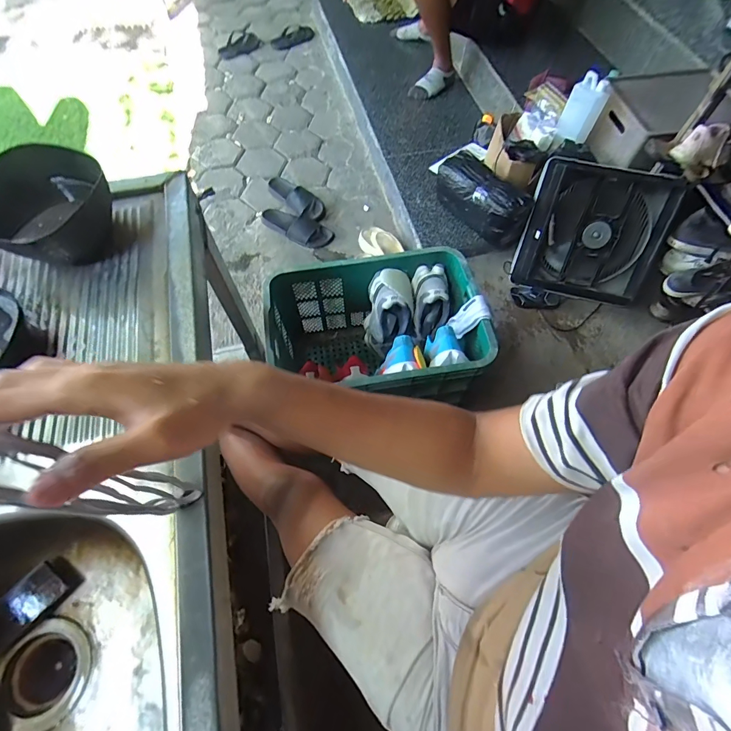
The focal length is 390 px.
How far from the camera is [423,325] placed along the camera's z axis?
1085 mm

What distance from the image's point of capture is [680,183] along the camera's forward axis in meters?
1.078

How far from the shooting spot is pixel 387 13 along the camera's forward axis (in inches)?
83.16

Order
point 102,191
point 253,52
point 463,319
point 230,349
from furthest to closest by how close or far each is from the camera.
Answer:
point 253,52
point 230,349
point 463,319
point 102,191

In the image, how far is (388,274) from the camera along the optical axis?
1025mm

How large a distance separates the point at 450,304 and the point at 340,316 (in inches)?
13.36

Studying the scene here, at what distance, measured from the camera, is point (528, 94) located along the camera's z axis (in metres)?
1.425

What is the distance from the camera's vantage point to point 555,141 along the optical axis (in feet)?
4.101

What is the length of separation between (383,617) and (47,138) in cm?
229.3

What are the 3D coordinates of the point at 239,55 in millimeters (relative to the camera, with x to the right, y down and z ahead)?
(-669, -1645, 2063)

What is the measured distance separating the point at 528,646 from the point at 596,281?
48.27 inches

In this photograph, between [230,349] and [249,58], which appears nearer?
[230,349]

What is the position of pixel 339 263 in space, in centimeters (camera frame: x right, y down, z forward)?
(-6.7, -26.3, 100.6)

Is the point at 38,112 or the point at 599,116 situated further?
the point at 38,112

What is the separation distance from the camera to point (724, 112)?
99.8 cm

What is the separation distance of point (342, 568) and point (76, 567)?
1.086 ft

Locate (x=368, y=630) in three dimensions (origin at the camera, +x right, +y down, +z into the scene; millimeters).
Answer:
(3, 304, 448)

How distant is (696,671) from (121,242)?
704mm

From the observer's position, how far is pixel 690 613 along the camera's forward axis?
0.185 metres

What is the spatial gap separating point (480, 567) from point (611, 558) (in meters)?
0.186

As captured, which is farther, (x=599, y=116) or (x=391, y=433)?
(x=599, y=116)

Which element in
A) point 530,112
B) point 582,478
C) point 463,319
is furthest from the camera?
point 530,112

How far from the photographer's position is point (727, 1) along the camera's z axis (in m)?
1.396
